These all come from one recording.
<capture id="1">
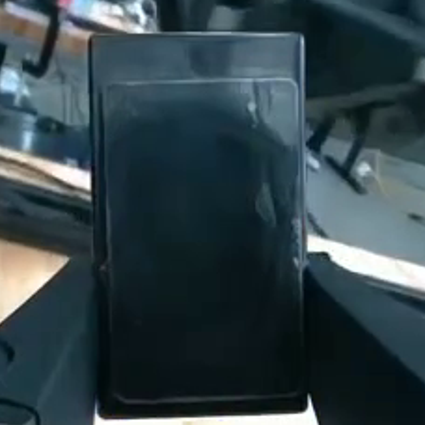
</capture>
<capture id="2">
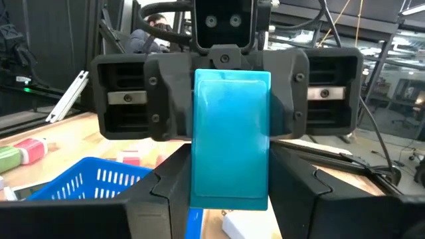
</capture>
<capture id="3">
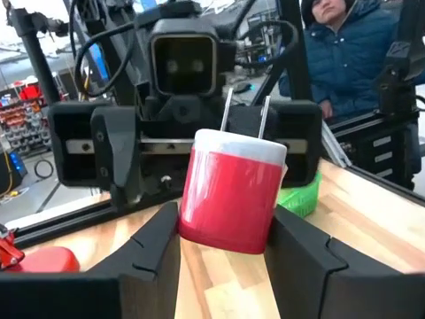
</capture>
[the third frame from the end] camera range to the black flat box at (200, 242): 9.4cm
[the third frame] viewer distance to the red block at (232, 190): 8.1cm
